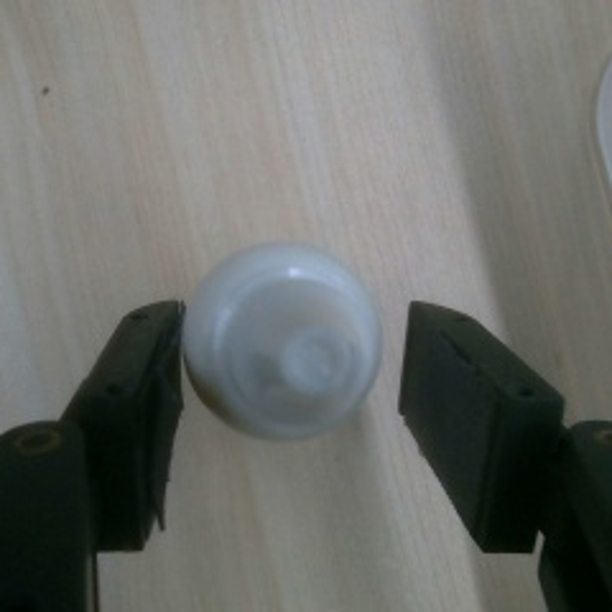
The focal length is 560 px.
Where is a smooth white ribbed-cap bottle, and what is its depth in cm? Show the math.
Position in the image: (281, 327)
Edges: (184, 341), (381, 341)
Span in the image = 381 − 184 = 197 px
True span ≈ 3.3 cm
Distance from the camera = focal length × true span ÷ span in the image = 560 × 3.3 ÷ 197 = 9.4 cm
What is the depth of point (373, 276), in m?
0.133
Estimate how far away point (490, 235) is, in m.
0.134
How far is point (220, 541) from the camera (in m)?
0.134
